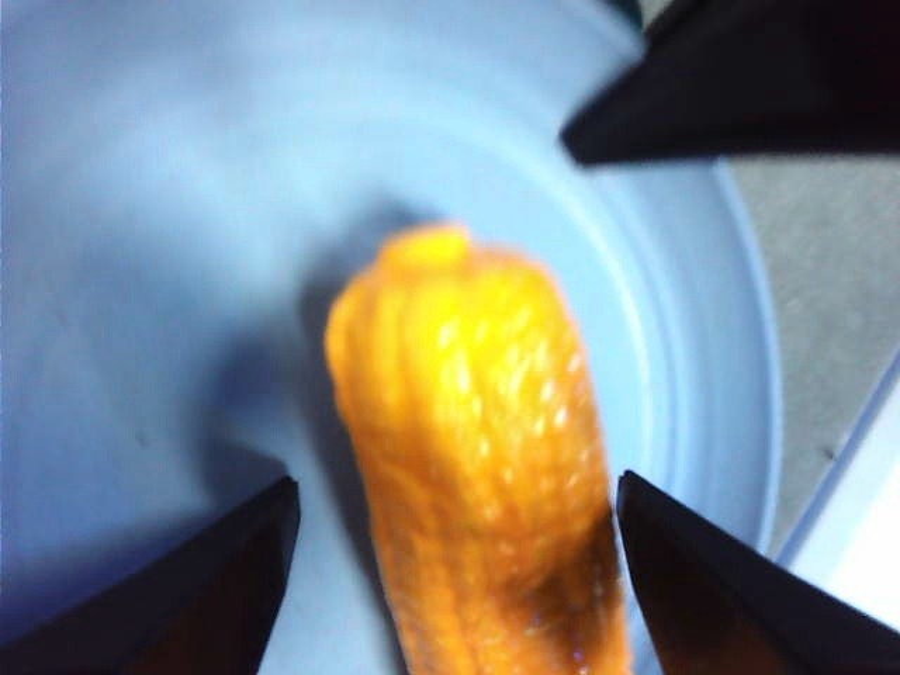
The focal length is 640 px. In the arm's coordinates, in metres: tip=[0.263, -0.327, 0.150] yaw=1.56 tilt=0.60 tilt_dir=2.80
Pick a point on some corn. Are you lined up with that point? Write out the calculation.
Corn: pixel (477, 450)
Spot straight below the gripper: (465, 491)
Error right in the picture ~ -0.002 m
Error up in the picture ~ 0.007 m
Picture right, in the arm's axes = (cos(yaw), sin(yaw)) = (cos(1.56), sin(1.56)) = (0.011, 1.000)
Picture up, in the arm's axes = (-sin(yaw), cos(yaw)) = (-1.000, 0.011)
Move = error right * picture right + error up * picture up = -0.002 * (0.011, 1.000) + 0.007 * (-1.000, 0.011) = (-0.007, -0.002) m
Goal = tip + move = (0.263, -0.327) + (-0.007, -0.002) = (0.256, -0.329) m
Distance to move = sqrt((-0.007)**2 + (-0.002)**2) = 0.007 m
Lined up (within 0.02 m)? 0.007 < 0.02, so yes
